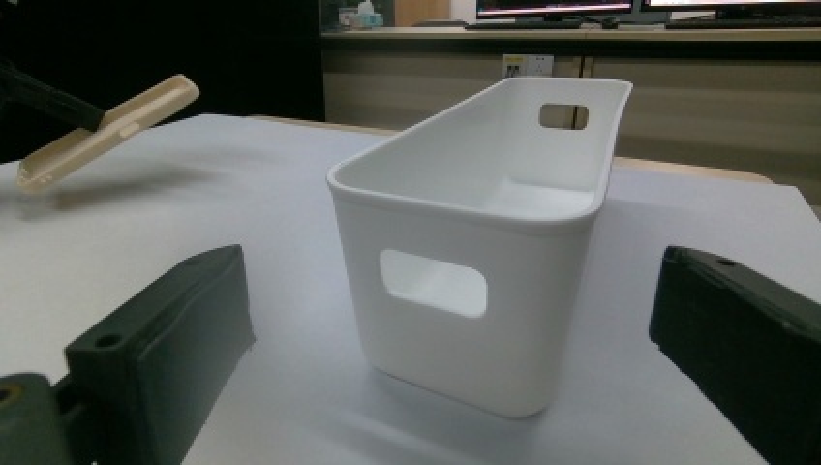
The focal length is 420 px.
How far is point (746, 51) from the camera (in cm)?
92.3
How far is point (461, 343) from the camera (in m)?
0.158
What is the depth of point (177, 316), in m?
0.064
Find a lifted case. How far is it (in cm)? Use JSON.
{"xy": [103, 132], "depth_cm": 38.9}
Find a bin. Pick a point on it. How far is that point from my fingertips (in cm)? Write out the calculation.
Where the fingertips would meet: at (443, 255), depth ≈ 11.2 cm
Bin: at (485, 241), depth ≈ 12.9 cm
Forward = object depth - fingertip depth = 12.9 - 11.2 = 1.7 cm
Right of the fingertips ≈ 1.4 cm
Down from the fingertips ≈ -0.3 cm
Distance = √(forward² + right² + down²) = √(1.7² + 1.4² + (-0.3)²) = 2.2 cm
